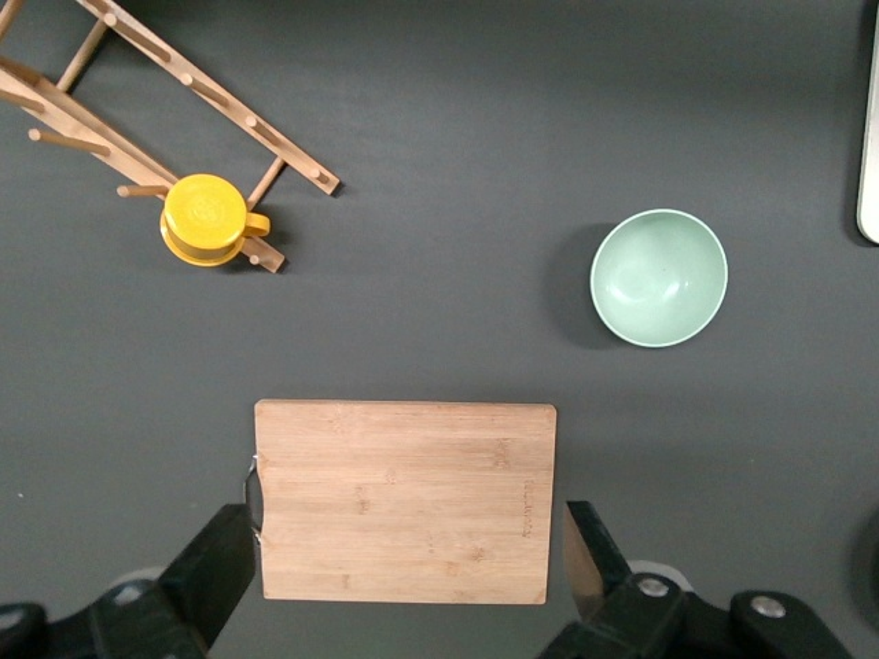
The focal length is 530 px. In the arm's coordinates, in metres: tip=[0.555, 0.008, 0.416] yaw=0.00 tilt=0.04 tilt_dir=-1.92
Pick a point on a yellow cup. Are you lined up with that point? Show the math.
Yellow cup: pixel (206, 223)
Where the gripper would land: (440, 342)
Gap right in the image ≈ -0.198 m
Gap up in the image ≈ 0.124 m
Image right, in the arm's axes = (cos(yaw), sin(yaw)) = (cos(0.00), sin(0.00)) = (1.000, 0.000)
Image up, in the arm's axes = (-sin(yaw), cos(yaw)) = (0.000, 1.000)
Move = gap right × image right + gap up × image up = -0.198 × (1.000, 0.000) + 0.124 × (0.000, 1.000) = (-0.198, 0.124) m
New position = tip + move = (0.555, 0.008) + (-0.198, 0.124) = (0.357, 0.132) m
Length of the move = √((-0.198)² + 0.124²) = 0.234 m
Lined up (within 0.02 m)? 0.234 ≥ 0.02, so no
